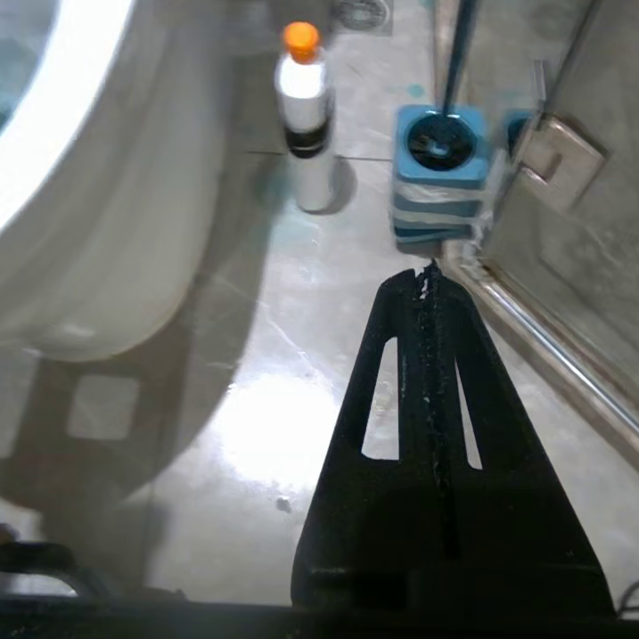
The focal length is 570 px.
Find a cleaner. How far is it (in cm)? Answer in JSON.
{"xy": [304, 89], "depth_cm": 57.6}
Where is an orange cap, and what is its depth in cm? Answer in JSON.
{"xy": [300, 34], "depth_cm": 54.4}
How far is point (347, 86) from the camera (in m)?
0.852
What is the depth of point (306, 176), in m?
0.699
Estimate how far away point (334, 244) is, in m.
0.767
